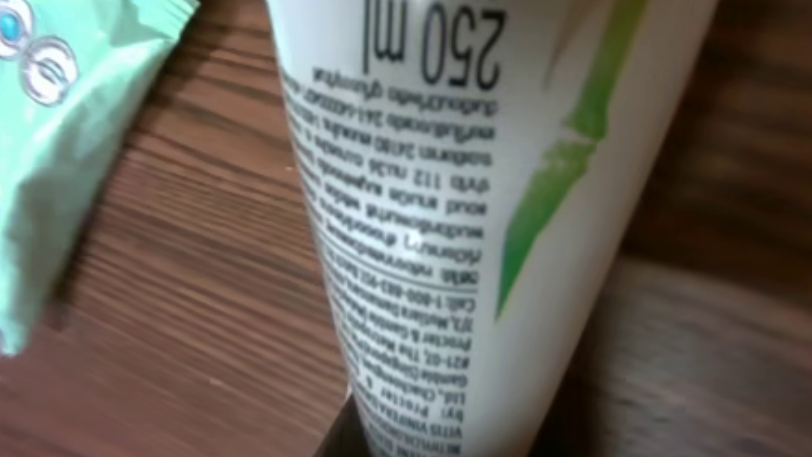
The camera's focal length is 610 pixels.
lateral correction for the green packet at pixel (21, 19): Left.
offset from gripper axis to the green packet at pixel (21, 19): Left: 0.09 metres and up: 0.05 metres.
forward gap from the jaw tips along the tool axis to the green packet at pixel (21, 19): 0.06 metres.
